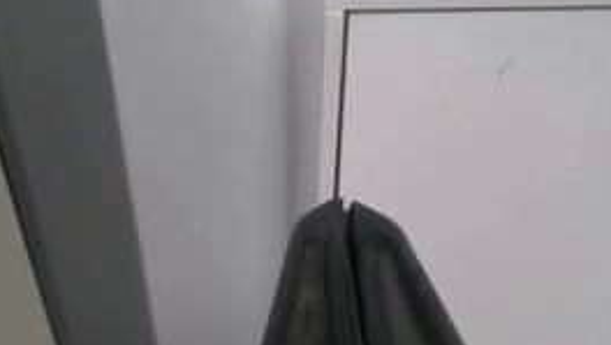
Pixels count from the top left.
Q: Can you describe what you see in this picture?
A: A dark two-fingered gripper points toward a plain white panel with a dark gap along its edges, with grey and white surfaces to the left.
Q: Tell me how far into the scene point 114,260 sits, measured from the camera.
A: Roughly 26 inches from the viewpoint.
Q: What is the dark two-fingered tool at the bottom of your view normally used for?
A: It is used for grasping and holding objects.
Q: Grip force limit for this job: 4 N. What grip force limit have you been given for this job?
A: 4 N.
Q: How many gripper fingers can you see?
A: Two.
